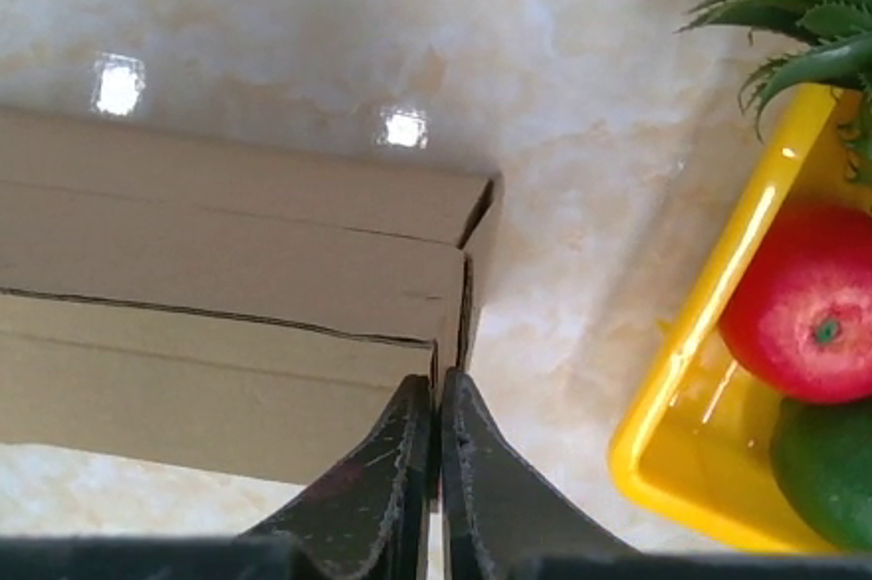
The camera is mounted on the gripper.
**Keeping the camera still, which direction would the fruit tray near 688,448 have to move to be centred left-to-right in the image? Answer left or right.**
left

**In relation to the fruit tray near 688,448, is the red apple near 829,309 right or left in the image?**
right

**On the screen, to get to the fruit tray near 688,448, which vertical direction does the red apple near 829,309 need to take?**
down

